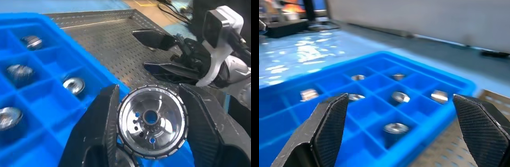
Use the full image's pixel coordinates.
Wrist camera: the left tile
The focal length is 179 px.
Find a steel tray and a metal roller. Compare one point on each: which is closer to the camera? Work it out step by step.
Steel tray: at (106, 41), depth ~ 45.3 cm
Metal roller: at (151, 121), depth ~ 9.1 cm
Compare the depths: 9.1 < 45.3
Closer: metal roller
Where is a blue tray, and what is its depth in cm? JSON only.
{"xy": [43, 109], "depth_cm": 23.1}
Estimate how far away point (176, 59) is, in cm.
28.4
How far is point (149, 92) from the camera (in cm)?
9.7
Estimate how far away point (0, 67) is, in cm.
22.7
